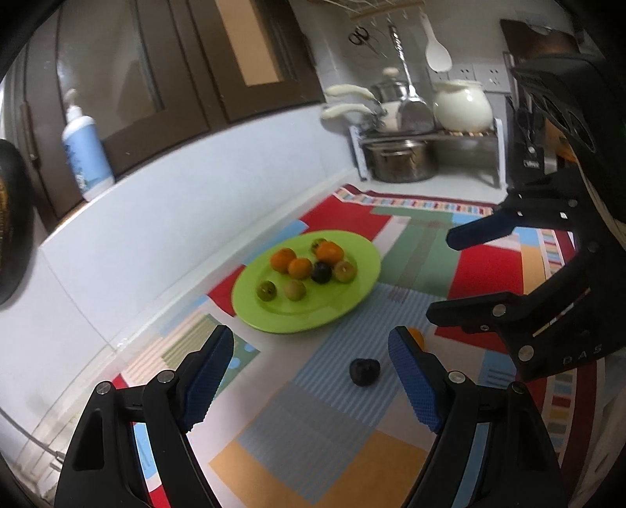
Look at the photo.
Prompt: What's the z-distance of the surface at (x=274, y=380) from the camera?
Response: 230mm

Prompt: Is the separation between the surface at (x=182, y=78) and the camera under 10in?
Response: no

